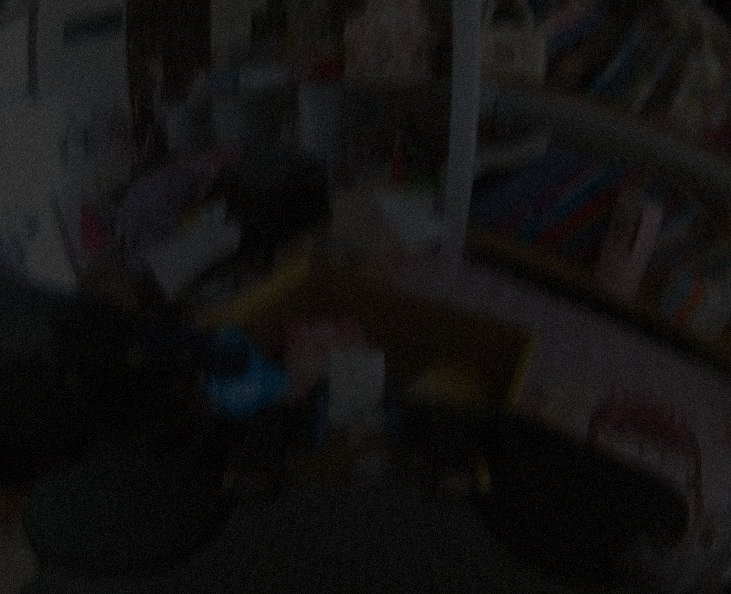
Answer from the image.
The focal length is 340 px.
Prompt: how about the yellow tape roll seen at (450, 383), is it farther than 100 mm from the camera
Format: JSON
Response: {"value": true}

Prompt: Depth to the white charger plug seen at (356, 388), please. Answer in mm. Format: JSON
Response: {"value_mm": 130}

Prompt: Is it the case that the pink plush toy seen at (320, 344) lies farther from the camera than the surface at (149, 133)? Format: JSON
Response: {"value": false}

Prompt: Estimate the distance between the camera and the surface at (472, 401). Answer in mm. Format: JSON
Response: {"value_mm": 246}

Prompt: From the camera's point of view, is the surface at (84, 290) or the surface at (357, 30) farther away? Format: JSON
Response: {"value": "surface at (84, 290)"}

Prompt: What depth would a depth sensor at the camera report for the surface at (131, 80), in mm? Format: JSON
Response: {"value_mm": 1604}

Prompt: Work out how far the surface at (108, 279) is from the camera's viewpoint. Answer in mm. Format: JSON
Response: {"value_mm": 1968}

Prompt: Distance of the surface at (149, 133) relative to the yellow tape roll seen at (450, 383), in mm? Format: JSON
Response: {"value_mm": 2340}

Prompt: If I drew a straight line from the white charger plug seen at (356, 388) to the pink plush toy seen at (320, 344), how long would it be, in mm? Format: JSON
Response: {"value_mm": 182}

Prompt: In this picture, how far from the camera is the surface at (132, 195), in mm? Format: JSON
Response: {"value_mm": 674}

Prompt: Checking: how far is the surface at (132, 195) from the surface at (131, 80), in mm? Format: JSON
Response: {"value_mm": 1890}

